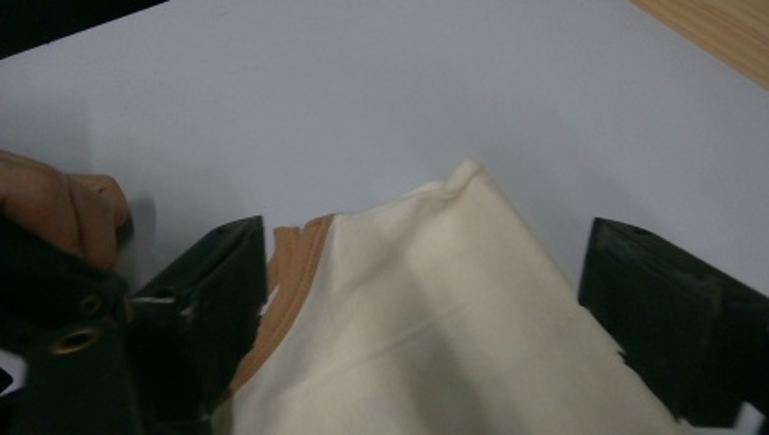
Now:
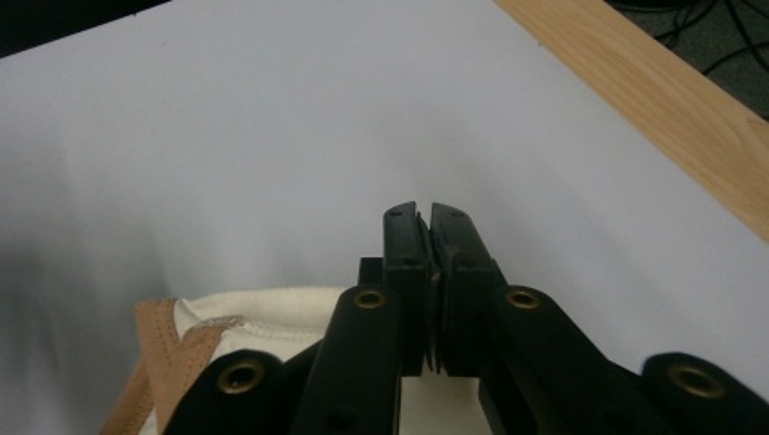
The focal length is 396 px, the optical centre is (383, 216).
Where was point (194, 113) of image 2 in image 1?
[250, 70]
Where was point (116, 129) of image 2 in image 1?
[175, 86]
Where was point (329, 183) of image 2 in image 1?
[385, 134]
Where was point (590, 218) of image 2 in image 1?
[693, 171]
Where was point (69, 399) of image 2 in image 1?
hidden
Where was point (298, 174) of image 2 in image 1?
[353, 126]
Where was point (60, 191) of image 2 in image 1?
[118, 141]
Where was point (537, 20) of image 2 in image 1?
out of view
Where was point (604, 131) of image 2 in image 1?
[706, 80]
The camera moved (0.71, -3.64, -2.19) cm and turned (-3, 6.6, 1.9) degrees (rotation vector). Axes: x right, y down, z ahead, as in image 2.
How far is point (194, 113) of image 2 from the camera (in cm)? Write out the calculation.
Match in image 1: (250, 70)
Lens distortion: small
Without the rotation = (250, 70) rotated by (3, -6.6, -1.9) degrees = (188, 44)
Parallax in y = 44 - 113 = -69 px
Pixels from centre = 44 - 216 = -172 px
Depth = (focal length · move down - pixels from centre · move ahead) / parallax = (396 · (-3.64) - (-172) · (-2.19)) / (-69) = (-1441.44 - 376.68) / (-69) = -1818.12 / (-69) = 26.3 cm
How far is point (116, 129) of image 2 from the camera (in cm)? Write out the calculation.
Match in image 1: (175, 86)
Lens distortion: small
Without the rotation = (175, 86) rotated by (3, -6.6, -1.9) degrees = (103, 61)
Parallax in y = 61 - 129 = -68 px
Pixels from centre = 61 - 216 = -155 px
Depth = (focal length · move down - pixels from centre · move ahead) / parallax = (396 · (-3.64) - (-155) · (-2.19)) / (-68) = (-1441.44 - 339.45) / (-68) = -1780.89 / (-68) = 26.2 cm
